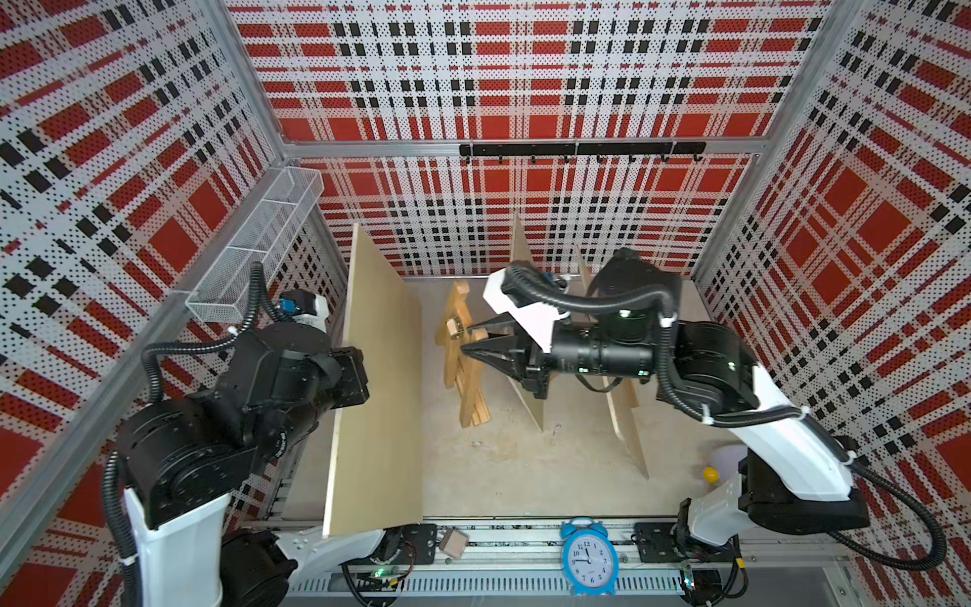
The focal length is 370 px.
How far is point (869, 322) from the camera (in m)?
0.683
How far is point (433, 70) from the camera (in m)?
0.796
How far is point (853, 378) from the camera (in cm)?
71.8
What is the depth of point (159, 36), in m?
0.609
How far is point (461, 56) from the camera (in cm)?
77.5
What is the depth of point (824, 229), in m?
0.777
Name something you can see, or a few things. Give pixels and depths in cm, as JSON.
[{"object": "small brown square block", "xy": [454, 543], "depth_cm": 73.6}, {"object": "blue alarm clock", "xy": [591, 563], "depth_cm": 70.8}, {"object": "black hook rail", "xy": [665, 149], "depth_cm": 90.9}]
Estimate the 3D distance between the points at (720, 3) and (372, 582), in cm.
131.5
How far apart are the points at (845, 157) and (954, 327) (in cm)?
37.3
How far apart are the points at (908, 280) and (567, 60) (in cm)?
74.2
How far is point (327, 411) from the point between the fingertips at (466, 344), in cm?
17.6
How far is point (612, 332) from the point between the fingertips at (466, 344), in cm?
17.9
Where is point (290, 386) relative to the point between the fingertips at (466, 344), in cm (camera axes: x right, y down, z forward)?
-14.2, 2.8, -11.2
